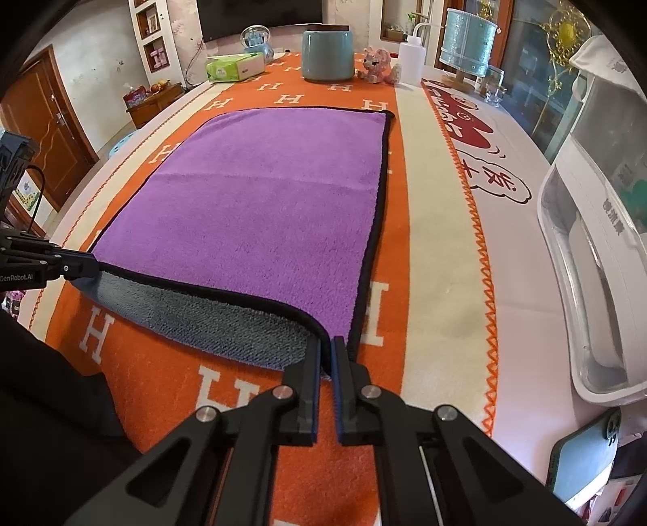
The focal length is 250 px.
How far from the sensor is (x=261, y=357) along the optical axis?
0.136 metres

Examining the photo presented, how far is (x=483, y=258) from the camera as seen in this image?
0.183 m

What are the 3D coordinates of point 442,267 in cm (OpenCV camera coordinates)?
(9.2, -0.8, 17.8)

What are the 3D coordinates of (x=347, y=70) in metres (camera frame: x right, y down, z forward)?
(0.047, -0.429, 0.375)

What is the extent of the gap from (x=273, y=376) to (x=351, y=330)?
0.056 meters

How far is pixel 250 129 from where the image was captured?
0.280 meters

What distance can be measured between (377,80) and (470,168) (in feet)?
1.080

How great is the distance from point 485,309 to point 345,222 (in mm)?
132

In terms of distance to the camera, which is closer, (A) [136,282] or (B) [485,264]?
(A) [136,282]

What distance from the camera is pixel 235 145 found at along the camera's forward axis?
0.260 metres

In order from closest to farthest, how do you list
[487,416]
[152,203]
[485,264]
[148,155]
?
[487,416]
[485,264]
[152,203]
[148,155]

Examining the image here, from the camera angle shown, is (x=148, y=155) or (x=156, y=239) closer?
(x=156, y=239)

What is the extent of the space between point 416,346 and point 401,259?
6.7 centimetres

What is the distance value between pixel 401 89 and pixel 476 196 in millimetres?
345

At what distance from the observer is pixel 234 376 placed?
14.2cm

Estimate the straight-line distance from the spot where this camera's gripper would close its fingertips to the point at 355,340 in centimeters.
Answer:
2.5

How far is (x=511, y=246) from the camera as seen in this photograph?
7.53 inches

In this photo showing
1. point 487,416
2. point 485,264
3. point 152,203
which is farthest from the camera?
point 152,203

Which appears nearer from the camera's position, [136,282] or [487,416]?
[487,416]

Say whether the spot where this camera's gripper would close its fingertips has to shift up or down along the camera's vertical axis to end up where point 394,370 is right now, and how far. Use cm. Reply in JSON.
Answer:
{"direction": "down", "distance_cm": 2.1}

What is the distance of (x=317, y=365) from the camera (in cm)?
9.2

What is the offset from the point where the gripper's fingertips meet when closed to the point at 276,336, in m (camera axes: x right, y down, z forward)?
(-0.028, -0.004, 0.003)

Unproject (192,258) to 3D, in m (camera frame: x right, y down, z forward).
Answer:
(-0.107, -0.016, 0.181)

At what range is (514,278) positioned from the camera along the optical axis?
174 millimetres

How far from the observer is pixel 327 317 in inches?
6.14

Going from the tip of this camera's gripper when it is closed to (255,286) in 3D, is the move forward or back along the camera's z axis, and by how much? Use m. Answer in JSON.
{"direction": "forward", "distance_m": 0.038}

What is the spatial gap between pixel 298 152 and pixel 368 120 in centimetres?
12.5
